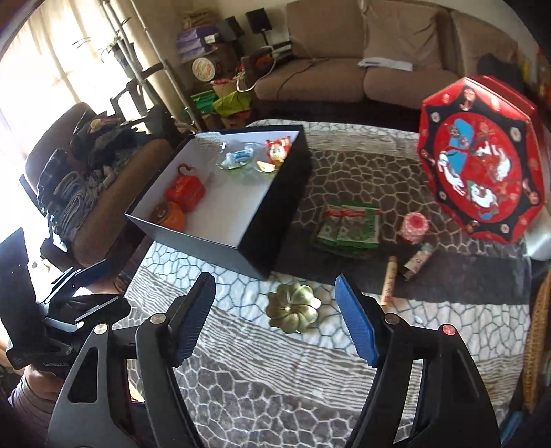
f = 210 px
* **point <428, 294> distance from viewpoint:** 24.8cm.
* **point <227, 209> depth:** 46.6cm.
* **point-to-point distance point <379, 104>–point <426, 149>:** 70.9cm.
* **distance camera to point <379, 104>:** 80.8cm.
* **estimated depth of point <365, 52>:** 90.7cm.
